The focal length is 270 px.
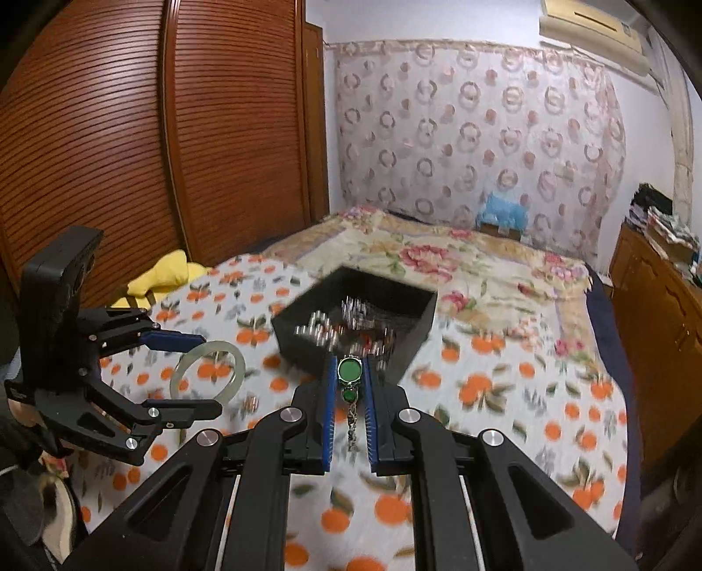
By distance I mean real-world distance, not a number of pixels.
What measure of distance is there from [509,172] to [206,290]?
2.000 metres

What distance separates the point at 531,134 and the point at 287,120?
1599mm

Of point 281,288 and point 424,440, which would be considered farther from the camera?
point 281,288

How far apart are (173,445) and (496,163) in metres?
2.149

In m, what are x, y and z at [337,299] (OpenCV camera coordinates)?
(-0.016, 0.004, 0.353)

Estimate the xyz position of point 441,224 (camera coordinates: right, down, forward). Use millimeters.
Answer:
(735, -576, 2038)

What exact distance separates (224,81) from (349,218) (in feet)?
3.099

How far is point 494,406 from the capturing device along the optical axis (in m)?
0.221

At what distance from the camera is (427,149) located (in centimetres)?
177.0

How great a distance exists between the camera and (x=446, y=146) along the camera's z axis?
1686 millimetres

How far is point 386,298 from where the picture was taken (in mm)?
324

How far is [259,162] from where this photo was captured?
1041 mm

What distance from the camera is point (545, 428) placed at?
0.614ft

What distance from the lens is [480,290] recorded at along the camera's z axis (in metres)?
0.885

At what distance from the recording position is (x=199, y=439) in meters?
0.062

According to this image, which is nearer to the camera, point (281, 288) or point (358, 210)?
point (281, 288)

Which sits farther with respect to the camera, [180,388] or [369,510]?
[180,388]
